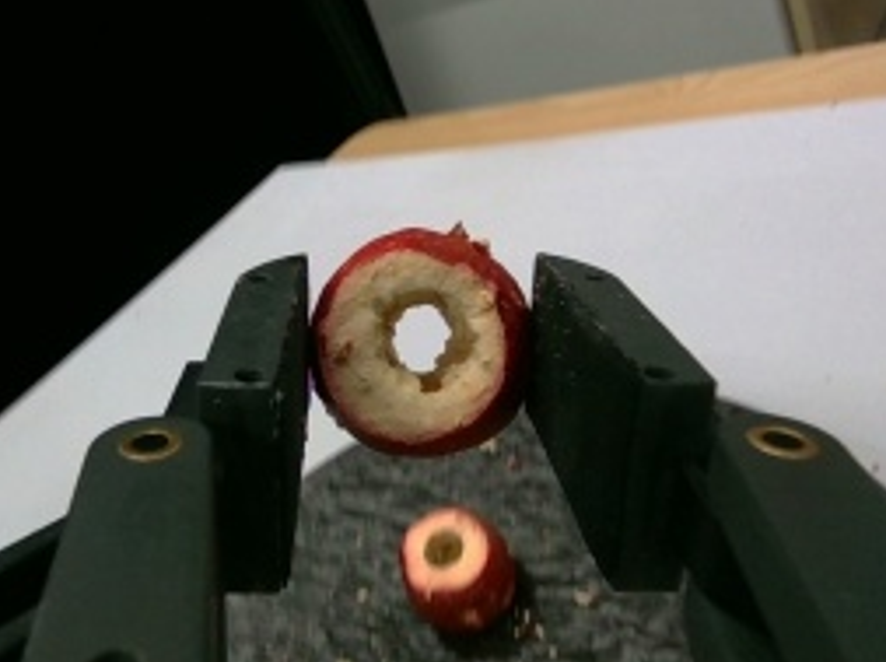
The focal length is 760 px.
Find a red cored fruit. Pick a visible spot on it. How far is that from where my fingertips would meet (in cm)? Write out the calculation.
Where the fingertips would meet: at (419, 317), depth: about 11.2 cm
Red cored fruit: at (457, 551), depth: about 20.0 cm
Forward = object depth - fingertip depth = 20.0 - 11.2 = 8.8 cm
Right of the fingertips: about 1.7 cm
Down from the fingertips: about 6.7 cm
Total distance = sqrt(forward^2 + right^2 + down^2) = sqrt(8.8^2 + 1.7^2 + 6.7^2) = 11.2 cm
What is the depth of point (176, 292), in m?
0.532
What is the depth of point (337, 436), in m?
0.311
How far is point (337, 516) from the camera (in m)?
0.244
